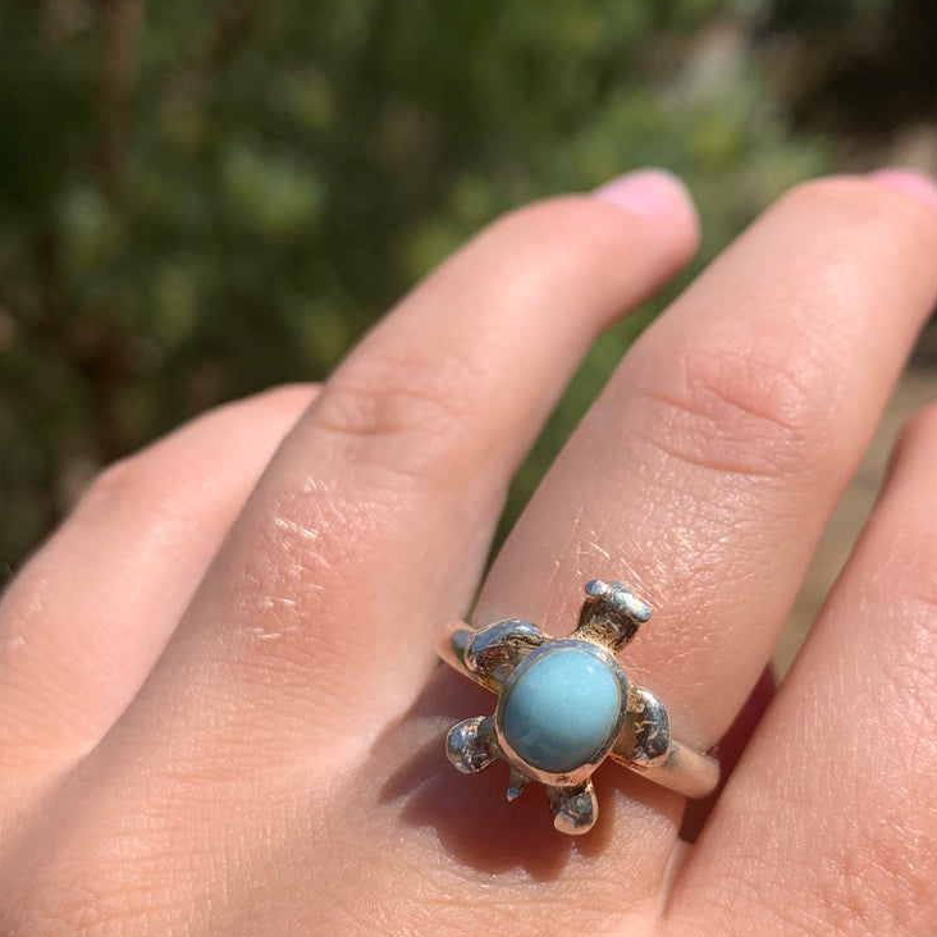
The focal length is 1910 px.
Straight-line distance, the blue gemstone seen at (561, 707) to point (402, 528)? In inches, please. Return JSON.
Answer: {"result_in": 1.2}
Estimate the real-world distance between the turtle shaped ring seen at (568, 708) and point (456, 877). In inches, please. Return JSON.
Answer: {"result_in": 0.6}
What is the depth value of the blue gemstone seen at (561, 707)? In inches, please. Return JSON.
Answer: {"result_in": 5.0}
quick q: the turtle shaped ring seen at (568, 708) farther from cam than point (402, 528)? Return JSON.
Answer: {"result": false}
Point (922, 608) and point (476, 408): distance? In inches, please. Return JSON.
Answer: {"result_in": 1.6}
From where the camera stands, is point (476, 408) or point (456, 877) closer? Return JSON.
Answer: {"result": "point (456, 877)"}
